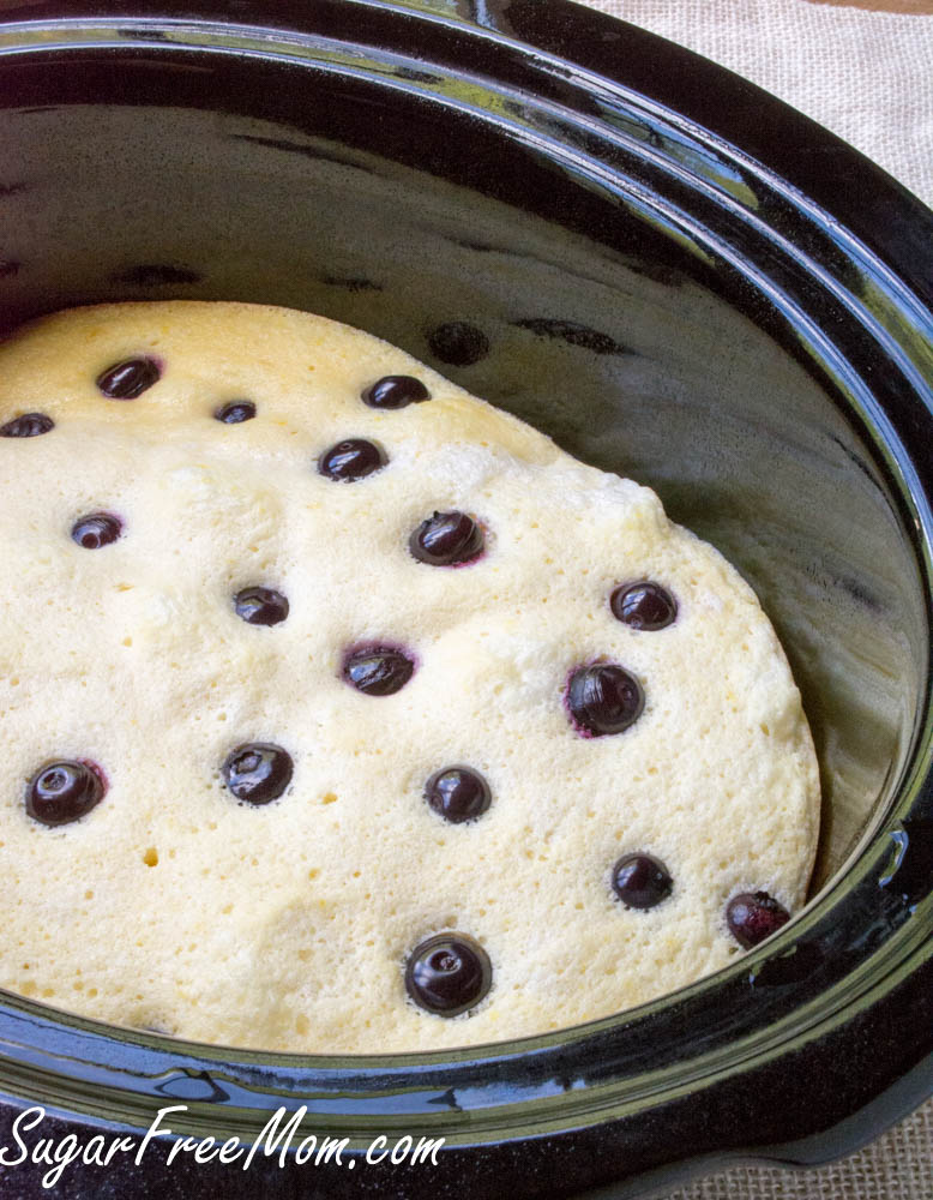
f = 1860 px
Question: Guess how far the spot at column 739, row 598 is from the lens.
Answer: Approx. 0.377 m.

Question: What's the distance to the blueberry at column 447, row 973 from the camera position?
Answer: Approx. 0.318 m.

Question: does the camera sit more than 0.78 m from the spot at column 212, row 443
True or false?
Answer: False.

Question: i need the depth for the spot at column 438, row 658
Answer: Approx. 0.354 m.

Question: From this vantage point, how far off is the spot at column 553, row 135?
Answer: Approx. 0.355 m.

